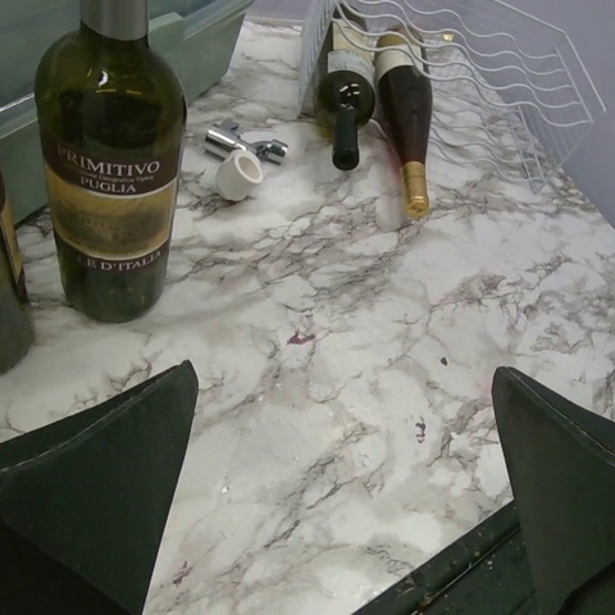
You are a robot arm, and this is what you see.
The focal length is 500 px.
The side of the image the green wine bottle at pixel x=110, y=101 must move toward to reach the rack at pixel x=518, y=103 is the right.
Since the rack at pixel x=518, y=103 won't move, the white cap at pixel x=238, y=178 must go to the right in the image to meet it.
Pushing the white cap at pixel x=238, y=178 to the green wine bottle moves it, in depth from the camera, closer
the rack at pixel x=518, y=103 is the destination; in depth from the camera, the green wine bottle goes farther
